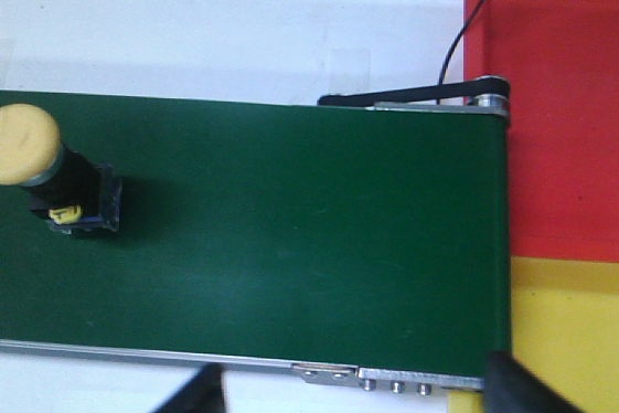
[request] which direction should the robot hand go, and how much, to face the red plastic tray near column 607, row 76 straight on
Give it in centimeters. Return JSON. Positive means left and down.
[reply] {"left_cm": -18.2, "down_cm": -5.1}
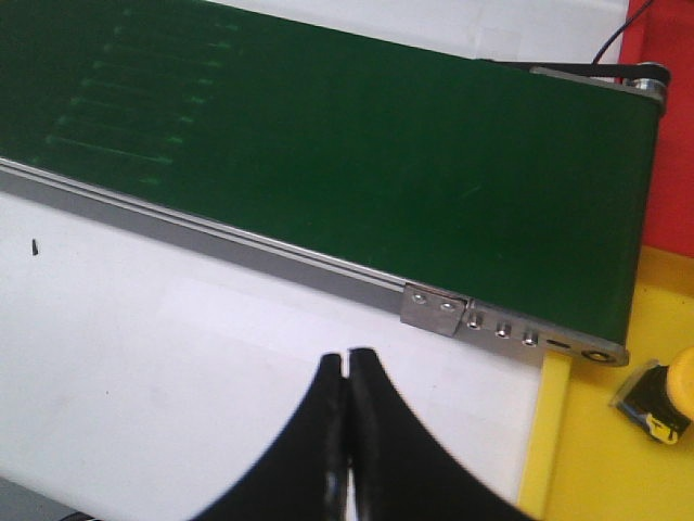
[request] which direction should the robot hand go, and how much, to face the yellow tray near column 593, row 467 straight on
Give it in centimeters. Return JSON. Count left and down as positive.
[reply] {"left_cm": -13.6, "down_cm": 15.1}
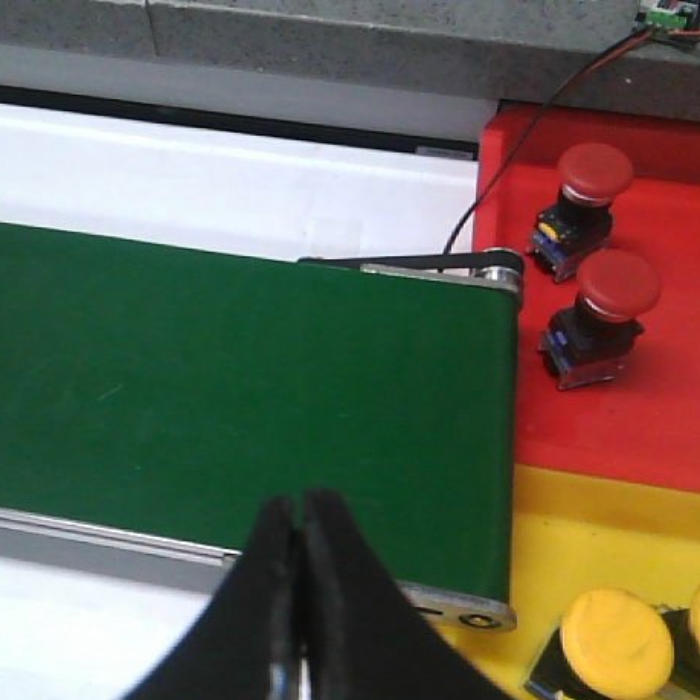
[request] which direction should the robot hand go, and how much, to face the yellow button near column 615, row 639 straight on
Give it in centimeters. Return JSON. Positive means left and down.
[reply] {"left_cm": -10.9, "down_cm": 11.7}
